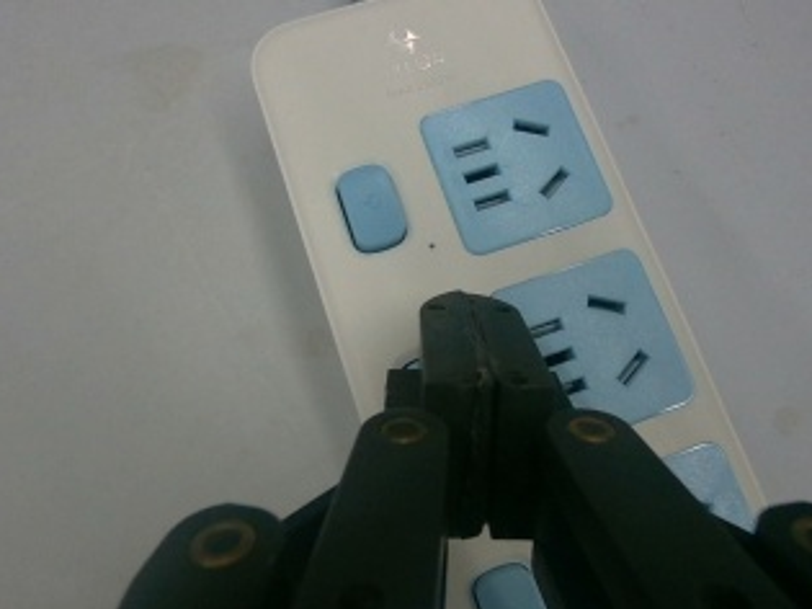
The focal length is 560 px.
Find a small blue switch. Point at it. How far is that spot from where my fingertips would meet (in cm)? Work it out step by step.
Where the fingertips would meet: at (458, 341), depth ≈ 11.2 cm
Small blue switch: at (372, 205), depth ≈ 11.6 cm
Forward = object depth − fingertip depth = 11.6 − 11.2 = 0.4 cm
Right of the fingertips ≈ -1.7 cm
Down from the fingertips ≈ -2.8 cm
Total distance = √(forward² + right² + down²) = √(0.4² + (-1.7)² + (-2.8)²) = 3.3 cm
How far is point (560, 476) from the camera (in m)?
0.07
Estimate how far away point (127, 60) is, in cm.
15.5
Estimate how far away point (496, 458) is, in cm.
7.4
